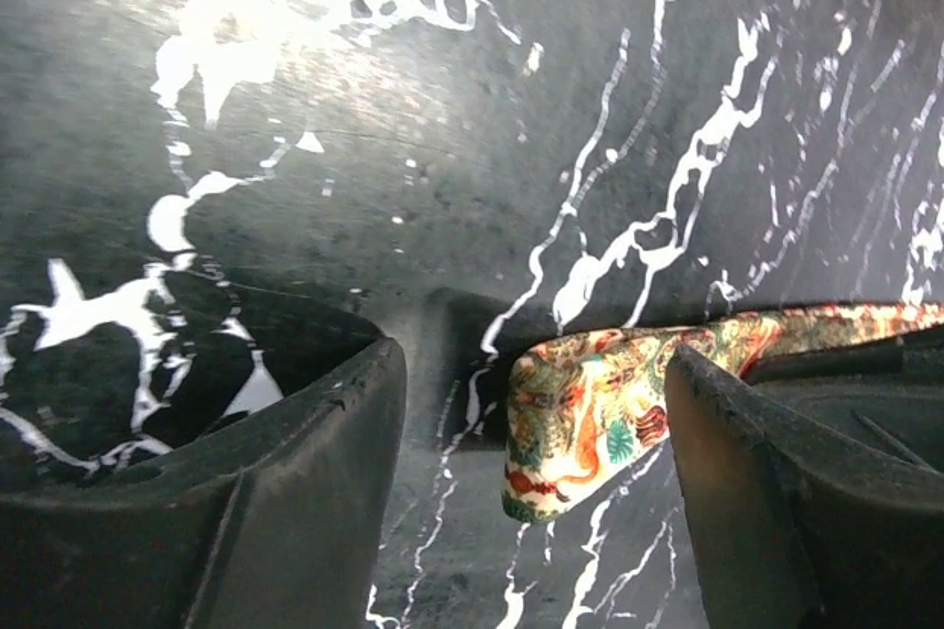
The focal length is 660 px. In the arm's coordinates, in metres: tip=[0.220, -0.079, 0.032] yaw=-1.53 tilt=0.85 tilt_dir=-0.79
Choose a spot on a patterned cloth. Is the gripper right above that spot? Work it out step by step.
Patterned cloth: pixel (584, 406)
Spot straight below the gripper: (478, 324)
Offset right in the picture ≈ 0.016 m
Offset up in the picture ≈ -0.020 m
Picture right, in the arm's axes = (cos(yaw), sin(yaw)) = (cos(-1.53), sin(-1.53)) = (0.041, -0.999)
Picture up, in the arm's axes = (-sin(yaw), cos(yaw)) = (0.999, 0.041)
Move = offset right × picture right + offset up × picture up = 0.016 × (0.041, -0.999) + (-0.020) × (0.999, 0.041) = (-0.019, -0.017) m
Target = tip + move = (0.220, -0.079) + (-0.019, -0.017) = (0.201, -0.096) m
Length of the move = √((-0.019)² + (-0.017)²) = 0.025 m
Lined up (within 0.02 m)? 0.025 ≥ 0.02, so no
